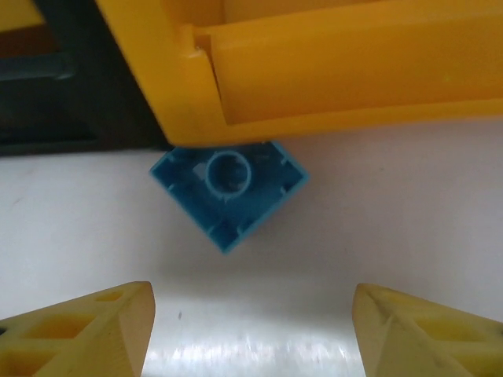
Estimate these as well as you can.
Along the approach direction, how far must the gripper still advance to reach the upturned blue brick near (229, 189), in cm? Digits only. 1.7
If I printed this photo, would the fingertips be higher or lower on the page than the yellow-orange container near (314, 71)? lower
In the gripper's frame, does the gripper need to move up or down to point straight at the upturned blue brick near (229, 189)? up
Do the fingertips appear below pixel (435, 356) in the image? no
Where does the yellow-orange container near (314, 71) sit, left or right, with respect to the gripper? right
